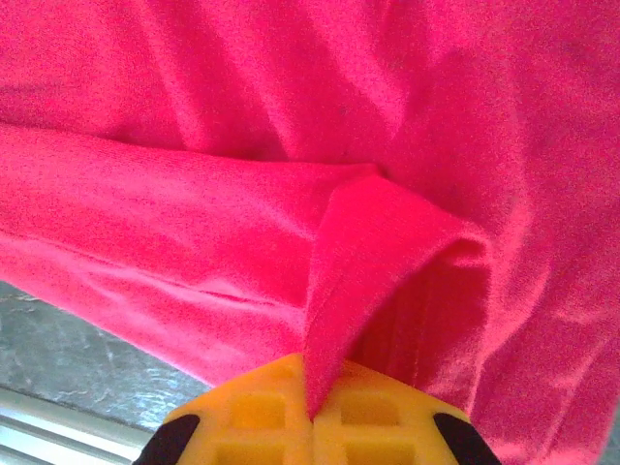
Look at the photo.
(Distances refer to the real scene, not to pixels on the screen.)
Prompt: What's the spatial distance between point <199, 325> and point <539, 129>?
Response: 12.1 cm

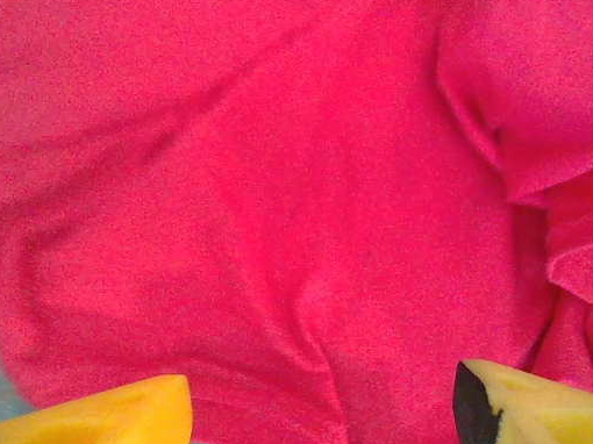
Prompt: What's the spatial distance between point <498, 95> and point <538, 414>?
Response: 17.5 cm

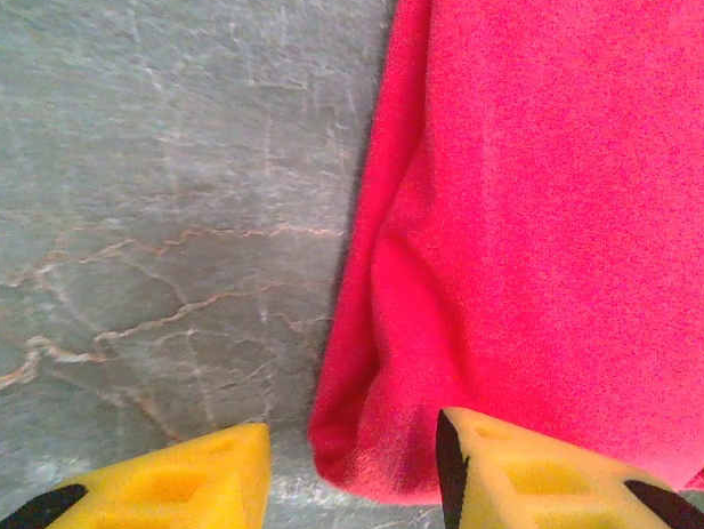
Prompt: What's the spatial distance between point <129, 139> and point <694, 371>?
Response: 15.9 cm

